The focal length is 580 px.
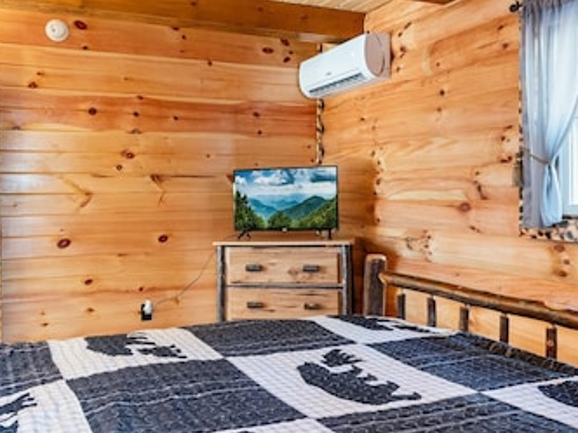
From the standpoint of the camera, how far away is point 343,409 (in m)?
1.34

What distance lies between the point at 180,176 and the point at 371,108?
1343 millimetres

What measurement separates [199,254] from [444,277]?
164 centimetres

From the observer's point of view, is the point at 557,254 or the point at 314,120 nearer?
the point at 557,254

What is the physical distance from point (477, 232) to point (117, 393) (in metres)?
2.16

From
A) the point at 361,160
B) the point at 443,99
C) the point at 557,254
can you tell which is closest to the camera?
the point at 557,254

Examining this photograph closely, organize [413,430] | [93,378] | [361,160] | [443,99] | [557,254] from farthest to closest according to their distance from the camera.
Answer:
1. [361,160]
2. [443,99]
3. [557,254]
4. [93,378]
5. [413,430]

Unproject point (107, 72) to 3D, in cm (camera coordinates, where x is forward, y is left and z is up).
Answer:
(365, 118, 93)

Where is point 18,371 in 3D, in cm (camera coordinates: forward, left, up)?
(153, 73, -42)

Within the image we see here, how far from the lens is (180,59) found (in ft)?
12.7

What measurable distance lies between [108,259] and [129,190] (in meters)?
0.47

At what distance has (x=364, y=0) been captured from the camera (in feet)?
12.0

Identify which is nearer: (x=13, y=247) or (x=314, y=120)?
(x=13, y=247)

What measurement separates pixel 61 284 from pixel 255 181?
1374 mm

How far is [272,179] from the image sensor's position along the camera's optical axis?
365 centimetres

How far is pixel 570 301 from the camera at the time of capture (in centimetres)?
259

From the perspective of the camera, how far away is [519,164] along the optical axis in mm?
2720

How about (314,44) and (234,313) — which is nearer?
(234,313)

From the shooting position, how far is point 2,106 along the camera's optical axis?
338cm

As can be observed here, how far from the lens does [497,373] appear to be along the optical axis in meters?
1.63

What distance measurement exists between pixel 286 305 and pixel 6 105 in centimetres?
209

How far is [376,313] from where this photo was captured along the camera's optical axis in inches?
117

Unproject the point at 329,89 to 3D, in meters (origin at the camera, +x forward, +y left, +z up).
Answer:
(3.80, -0.26, 0.83)
